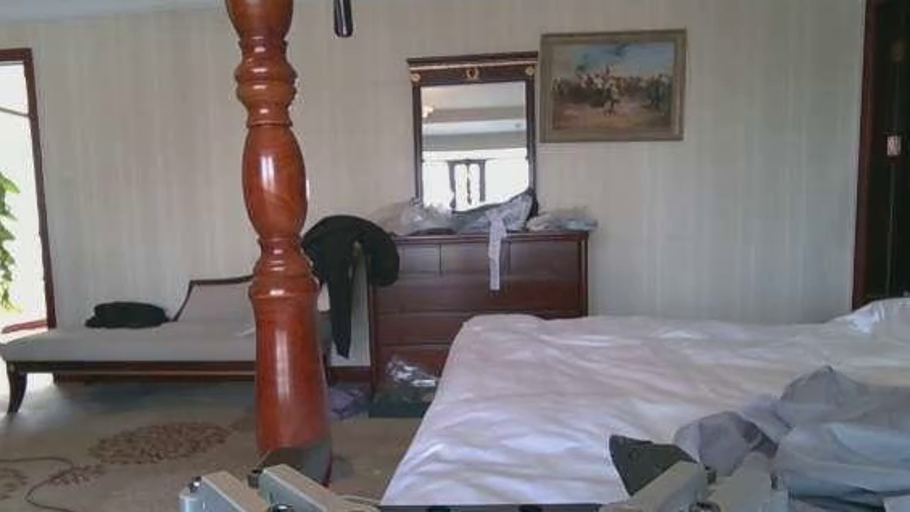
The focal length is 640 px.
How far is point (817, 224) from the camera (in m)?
3.644
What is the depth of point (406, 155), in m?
3.801
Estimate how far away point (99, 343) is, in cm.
331.9
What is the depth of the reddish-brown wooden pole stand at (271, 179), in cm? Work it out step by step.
Actual size ≈ 7.3 cm
Edge pixels: (244, 182), (305, 177)
Size in pixels = √((305 - 244)² + (182 - 177)²) = 61 px
Distance = focal length × actual size / size in pixels = 640 × 7.3 / 61 = 76.6 cm
